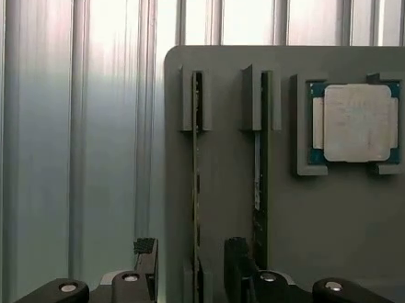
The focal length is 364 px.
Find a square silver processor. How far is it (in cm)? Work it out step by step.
Position in the image: (357, 124)
Edges: (358, 84), (358, 161)
Size in the image = 161 − 84 = 77 px
Physical size ≈ 4.3 cm
Distance = focal length × physical size ÷ size in the image = 364 × 4.3 ÷ 77 = 20.3 cm
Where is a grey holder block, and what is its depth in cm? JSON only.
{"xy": [220, 143], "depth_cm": 21.0}
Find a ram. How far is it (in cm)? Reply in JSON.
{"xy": [197, 188], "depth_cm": 19.6}
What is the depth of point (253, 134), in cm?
21.1
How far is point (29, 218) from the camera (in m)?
0.216
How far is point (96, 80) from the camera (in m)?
0.215
